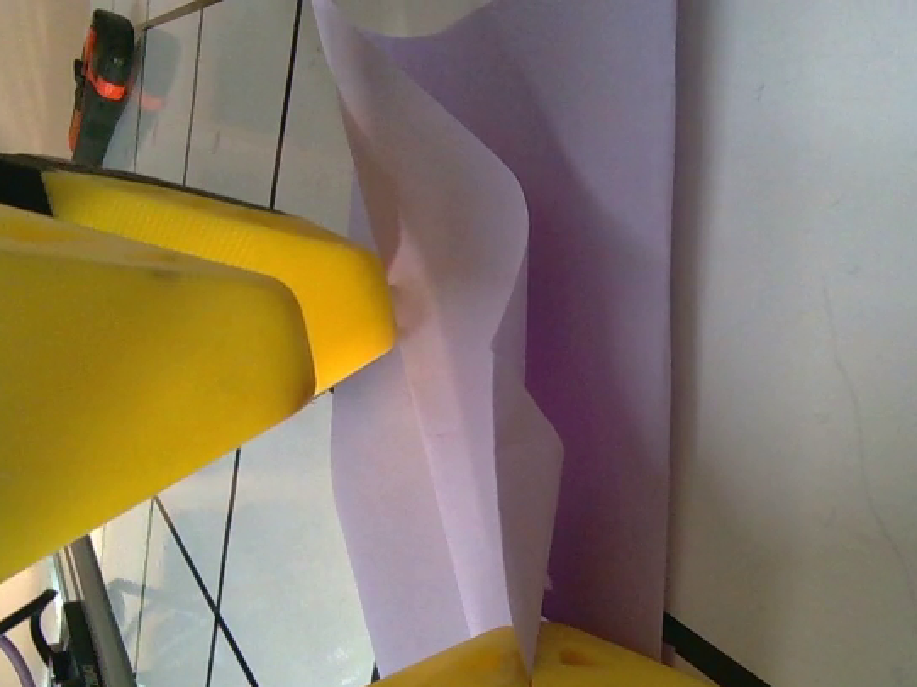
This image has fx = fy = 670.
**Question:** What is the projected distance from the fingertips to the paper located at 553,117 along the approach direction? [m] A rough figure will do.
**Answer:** 0.04 m

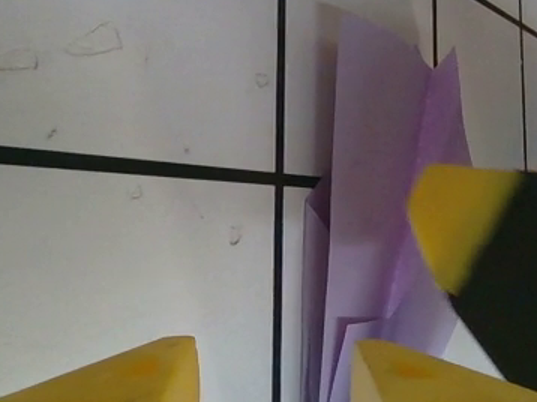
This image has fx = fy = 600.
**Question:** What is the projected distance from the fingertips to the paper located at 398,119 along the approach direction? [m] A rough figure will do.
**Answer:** 0.15 m

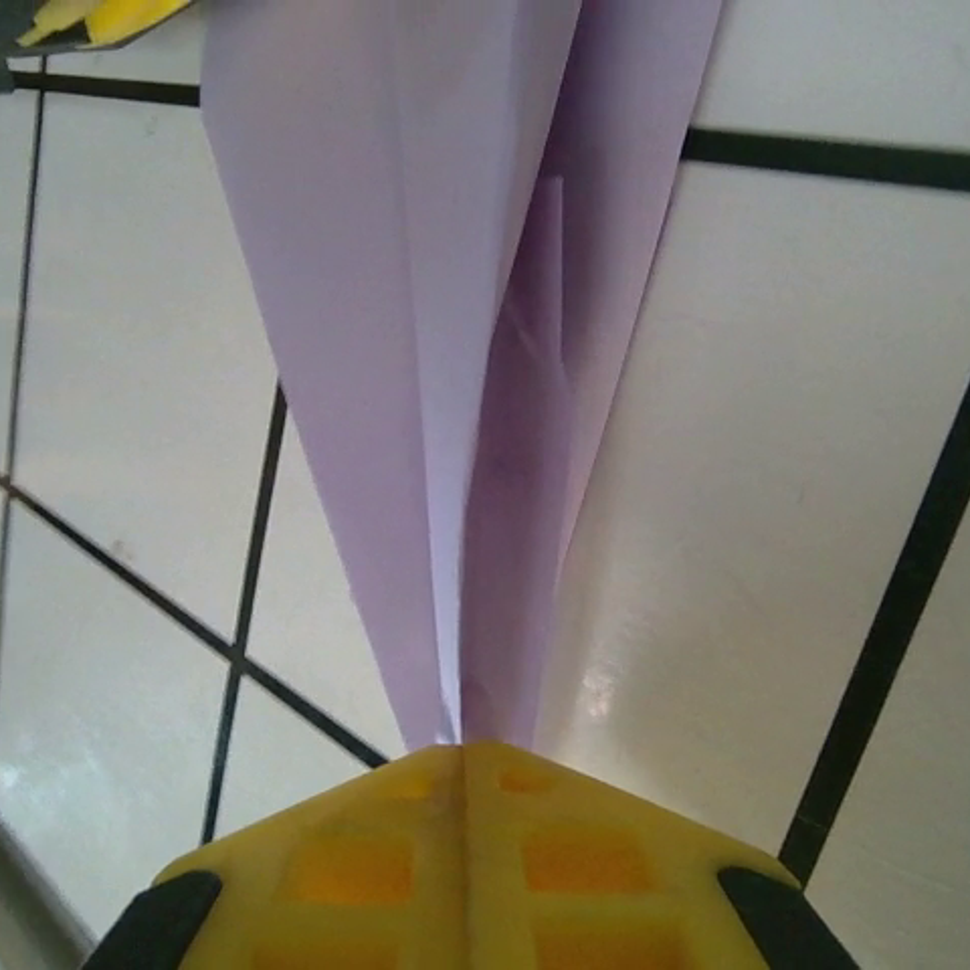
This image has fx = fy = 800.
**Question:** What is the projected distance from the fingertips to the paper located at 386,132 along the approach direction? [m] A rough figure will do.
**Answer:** 0.06 m

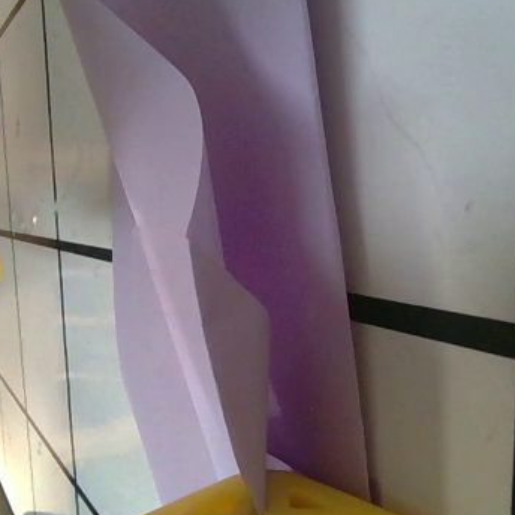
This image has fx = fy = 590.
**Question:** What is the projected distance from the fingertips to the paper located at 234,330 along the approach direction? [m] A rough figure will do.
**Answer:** 0.01 m

